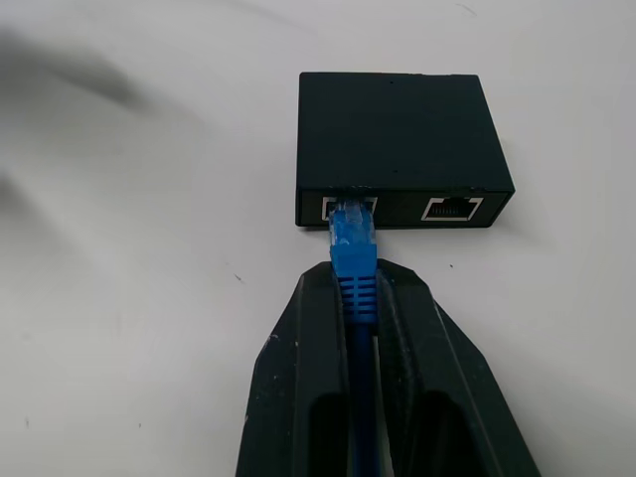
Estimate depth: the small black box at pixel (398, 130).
I'd estimate 10.6 cm.
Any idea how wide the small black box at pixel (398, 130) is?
Approximately 5.4 cm.
